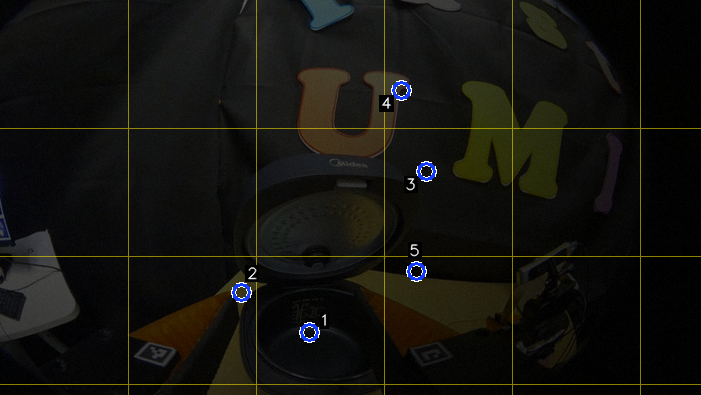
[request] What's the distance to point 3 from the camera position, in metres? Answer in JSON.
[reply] {"result_m": 0.583}
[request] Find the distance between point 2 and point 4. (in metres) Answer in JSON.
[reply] {"result_m": 0.686}
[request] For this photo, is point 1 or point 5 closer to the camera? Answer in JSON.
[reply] {"result": "point 1"}
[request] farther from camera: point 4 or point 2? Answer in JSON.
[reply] {"result": "point 4"}
